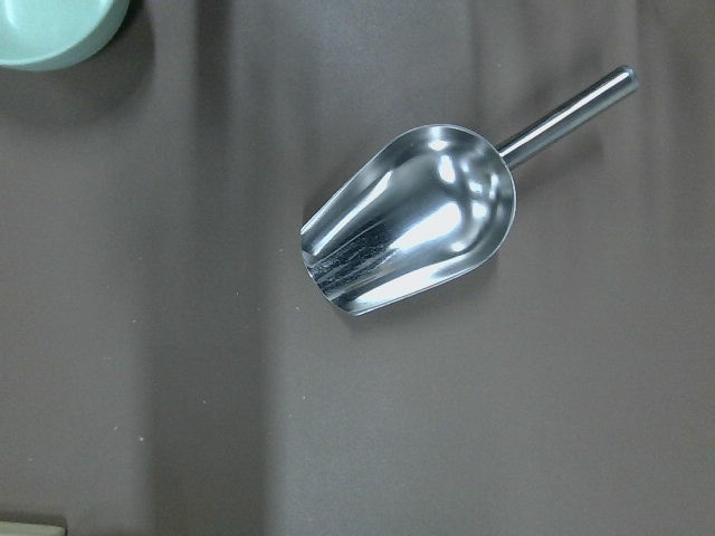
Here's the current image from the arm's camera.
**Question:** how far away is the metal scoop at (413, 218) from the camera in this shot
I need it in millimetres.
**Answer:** 341 mm.

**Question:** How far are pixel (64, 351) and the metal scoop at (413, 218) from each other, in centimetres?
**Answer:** 26.1 cm.

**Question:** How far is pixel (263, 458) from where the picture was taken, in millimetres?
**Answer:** 364 mm.

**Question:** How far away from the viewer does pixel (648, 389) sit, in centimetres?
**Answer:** 36.8 cm.

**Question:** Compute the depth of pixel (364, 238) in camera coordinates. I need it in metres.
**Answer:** 0.345 m.

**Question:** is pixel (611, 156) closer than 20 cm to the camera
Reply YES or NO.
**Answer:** NO.

